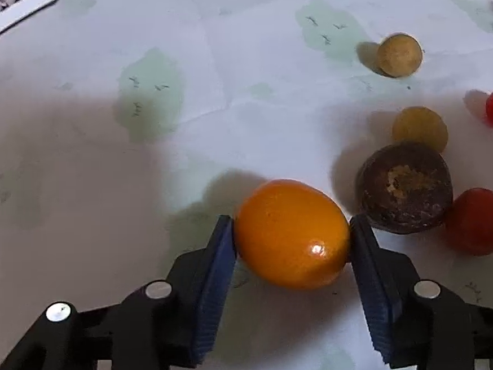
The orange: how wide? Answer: 3.7 centimetres
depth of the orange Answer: 10.2 centimetres
